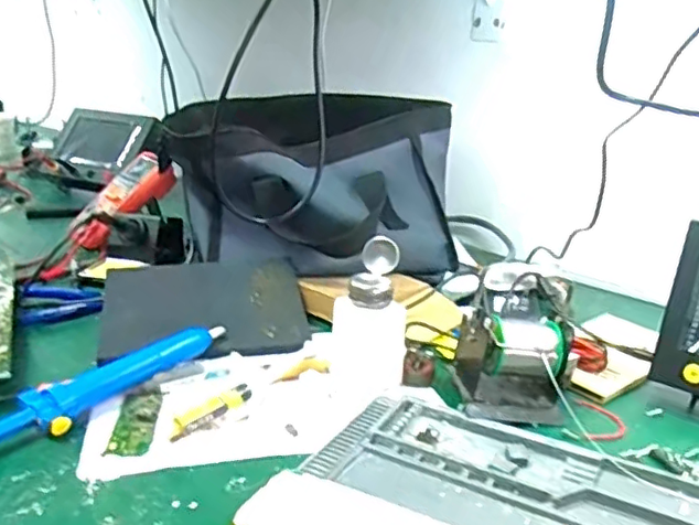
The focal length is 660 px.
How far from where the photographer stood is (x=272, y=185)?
0.740 m

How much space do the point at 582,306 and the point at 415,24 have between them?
491 millimetres

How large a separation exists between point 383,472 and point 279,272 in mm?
315

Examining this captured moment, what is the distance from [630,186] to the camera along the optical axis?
817 millimetres

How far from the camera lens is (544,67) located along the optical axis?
966 mm

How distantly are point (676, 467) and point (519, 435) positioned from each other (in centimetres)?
11.9

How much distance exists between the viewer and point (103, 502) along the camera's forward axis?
0.447 meters

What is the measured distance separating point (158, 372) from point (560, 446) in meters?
0.352

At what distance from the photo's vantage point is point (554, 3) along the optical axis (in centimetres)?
93.0

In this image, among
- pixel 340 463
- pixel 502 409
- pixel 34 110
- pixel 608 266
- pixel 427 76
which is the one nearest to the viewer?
pixel 340 463

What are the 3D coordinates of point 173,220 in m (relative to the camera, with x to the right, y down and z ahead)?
(-0.263, -0.064, 0.987)

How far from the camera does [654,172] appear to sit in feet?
2.635

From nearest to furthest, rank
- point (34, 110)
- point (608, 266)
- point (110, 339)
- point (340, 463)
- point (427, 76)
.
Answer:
point (340, 463) → point (110, 339) → point (608, 266) → point (427, 76) → point (34, 110)

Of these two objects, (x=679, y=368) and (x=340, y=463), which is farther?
(x=679, y=368)

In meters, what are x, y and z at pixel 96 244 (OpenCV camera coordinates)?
(-0.360, -0.026, 0.937)

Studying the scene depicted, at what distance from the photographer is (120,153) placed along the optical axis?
47.63 inches

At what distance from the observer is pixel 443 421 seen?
559 millimetres

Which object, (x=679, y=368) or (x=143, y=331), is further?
(x=143, y=331)

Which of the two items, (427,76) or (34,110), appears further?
(34,110)

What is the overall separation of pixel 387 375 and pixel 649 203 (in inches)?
16.74

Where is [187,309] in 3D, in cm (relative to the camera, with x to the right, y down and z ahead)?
(-18.7, 5.4, 76.3)

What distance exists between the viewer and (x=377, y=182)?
82.4 centimetres

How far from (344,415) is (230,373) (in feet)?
0.377
